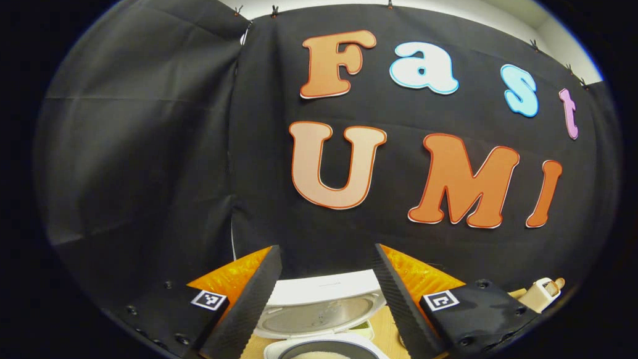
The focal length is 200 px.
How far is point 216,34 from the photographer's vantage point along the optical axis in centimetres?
50.3

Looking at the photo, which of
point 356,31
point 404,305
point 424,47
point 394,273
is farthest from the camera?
point 356,31

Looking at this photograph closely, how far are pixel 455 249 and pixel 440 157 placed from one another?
0.343 meters

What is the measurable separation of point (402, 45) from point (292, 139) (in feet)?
1.744

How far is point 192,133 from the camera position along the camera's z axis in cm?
55.2

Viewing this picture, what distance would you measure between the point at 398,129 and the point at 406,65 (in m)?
0.248

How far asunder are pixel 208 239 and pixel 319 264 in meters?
0.439

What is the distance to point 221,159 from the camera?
68.0cm

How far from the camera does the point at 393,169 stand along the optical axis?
20.79 inches

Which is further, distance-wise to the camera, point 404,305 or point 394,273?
point 394,273

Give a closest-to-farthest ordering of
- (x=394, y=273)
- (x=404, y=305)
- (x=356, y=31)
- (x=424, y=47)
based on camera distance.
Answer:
(x=404, y=305) → (x=394, y=273) → (x=424, y=47) → (x=356, y=31)

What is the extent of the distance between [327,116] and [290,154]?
0.185 metres

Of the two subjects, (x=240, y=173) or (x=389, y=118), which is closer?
(x=389, y=118)

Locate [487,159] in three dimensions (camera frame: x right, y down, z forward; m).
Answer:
(0.498, -0.054, 0.422)

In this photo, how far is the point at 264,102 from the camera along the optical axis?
0.643m

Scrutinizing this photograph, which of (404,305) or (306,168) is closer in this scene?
(404,305)

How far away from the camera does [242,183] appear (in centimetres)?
69.7

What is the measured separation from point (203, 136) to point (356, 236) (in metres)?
0.645

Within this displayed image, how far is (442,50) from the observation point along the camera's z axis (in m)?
0.416

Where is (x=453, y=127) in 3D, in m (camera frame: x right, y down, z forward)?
(0.386, -0.162, 0.453)

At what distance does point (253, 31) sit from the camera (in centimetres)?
60.6

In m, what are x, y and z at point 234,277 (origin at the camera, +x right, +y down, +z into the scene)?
(-0.051, 0.068, 0.098)

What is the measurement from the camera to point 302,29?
572 millimetres
